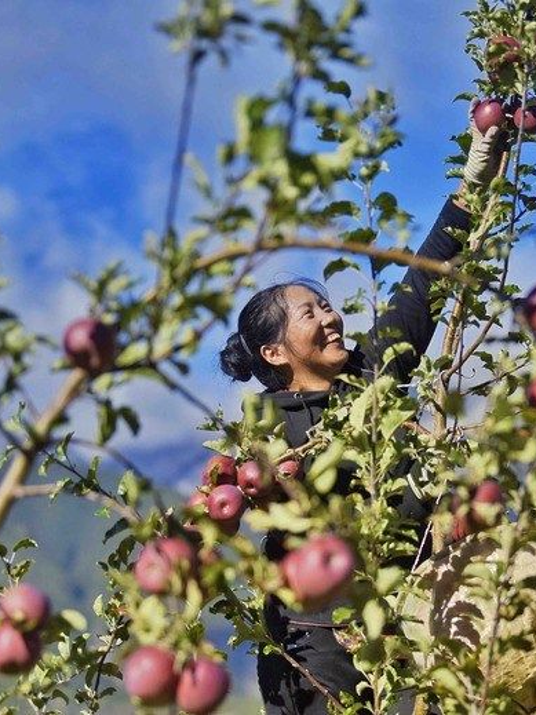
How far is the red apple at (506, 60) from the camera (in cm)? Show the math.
Endpoints: (504, 34), (504, 79)
Physical size ≈ 9.5 cm
Apparent size = 79 - 34 = 45 px
Focal length ≈ 2550 px
Distance = focal length · physical size / apparent size = 2550 · 9.5 / 45 = 538.3 cm
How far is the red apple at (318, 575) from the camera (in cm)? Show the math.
Endpoints: (291, 591), (350, 546)
Physical size ≈ 9.8 cm
Apparent size = √((350 - 291)² + (591 - 546)²) = 74 px
Distance = focal length · physical size / apparent size = 2550 · 9.8 / 74 = 337.7 cm
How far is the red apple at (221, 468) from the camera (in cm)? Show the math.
Endpoints: (203, 474), (236, 474)
Physical size ≈ 6.2 cm
Apparent size = 236 - 203 = 33 px
Distance = focal length · physical size / apparent size = 2550 · 6.2 / 33 = 479.1 cm
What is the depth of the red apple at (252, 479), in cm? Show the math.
Endpoints: (254, 460), (254, 498)
Physical size ≈ 6.9 cm
Apparent size = 498 - 460 = 38 px
Distance = focal length · physical size / apparent size = 2550 · 6.9 / 38 = 463.0 cm
